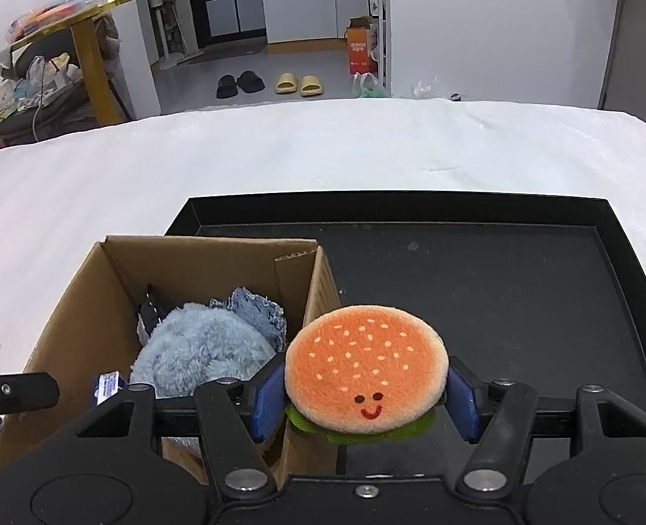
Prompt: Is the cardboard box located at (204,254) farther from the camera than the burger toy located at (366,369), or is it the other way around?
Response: The cardboard box

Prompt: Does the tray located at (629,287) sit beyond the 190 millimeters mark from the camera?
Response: Yep

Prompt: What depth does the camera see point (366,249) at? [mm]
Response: Approx. 344 millimeters

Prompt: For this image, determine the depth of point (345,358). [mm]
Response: Approx. 117 millimeters

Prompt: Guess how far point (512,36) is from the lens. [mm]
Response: Approx. 1221 millimeters

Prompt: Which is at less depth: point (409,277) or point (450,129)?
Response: Point (409,277)

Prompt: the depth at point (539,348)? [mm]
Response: Approx. 254 millimeters

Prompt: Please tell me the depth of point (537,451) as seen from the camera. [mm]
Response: Approx. 201 millimeters

